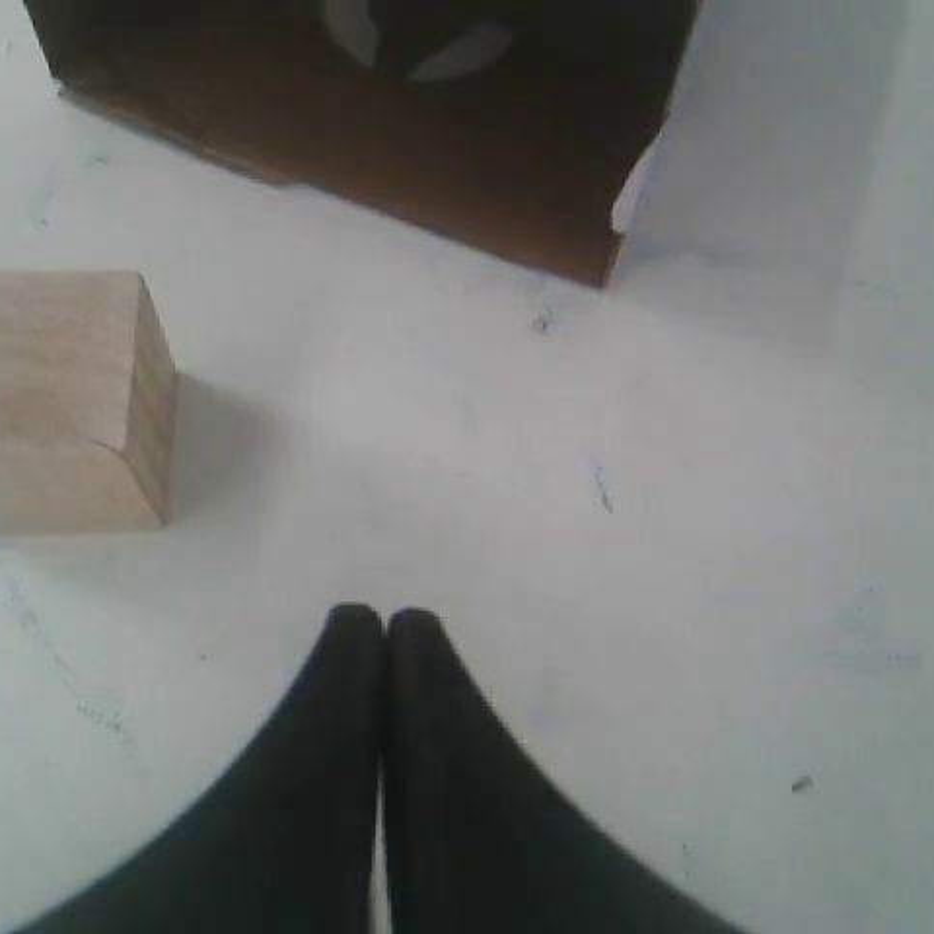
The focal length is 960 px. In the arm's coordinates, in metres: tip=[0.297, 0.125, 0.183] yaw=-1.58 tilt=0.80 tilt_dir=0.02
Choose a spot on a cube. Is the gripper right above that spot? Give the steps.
Cube: at (39, 427)
Spot straight below the gripper: (385, 792)
Gap right in the image: about -0.091 m
Gap up in the image: about 0.083 m
Image right, in the arm's axes = (cos(yaw), sin(yaw)) = (cos(-1.58), sin(-1.58)) = (-0.009, -1.000)
Image up, in the arm's axes = (-sin(yaw), cos(yaw)) = (1.000, -0.009)
Move = gap right * image right + gap up * image up = -0.091 * (-0.009, -1.000) + 0.083 * (1.000, -0.009) = (0.084, 0.090) m
Target = tip + move = (0.297, 0.125) + (0.084, 0.090) = (0.381, 0.215) m
Distance to move = sqrt(0.084^2 + 0.090^2) = 0.123 m
Lined up (within 0.02 m)? 0.123 >= 0.02, so no
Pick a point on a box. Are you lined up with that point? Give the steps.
Box: at (510, 156)
Spot straight below the gripper: (385, 792)
Gap right in the image: about 0.045 m
Gap up in the image: about 0.225 m
Image right, in the arm's axes = (cos(yaw), sin(yaw)) = (cos(-1.58), sin(-1.58)) = (-0.009, -1.000)
Image up, in the arm's axes = (-sin(yaw), cos(yaw)) = (1.000, -0.009)
Move = gap right * image right + gap up * image up = 0.045 * (-0.009, -1.000) + 0.225 * (1.000, -0.009) = (0.225, -0.047) m
Target = tip + move = (0.297, 0.125) + (0.225, -0.047) = (0.522, 0.078) m
Distance to move = sqrt(0.225^2 + (-0.047)^2) = 0.230 m
Lined up (within 0.02 m)? 0.230 >= 0.02, so no
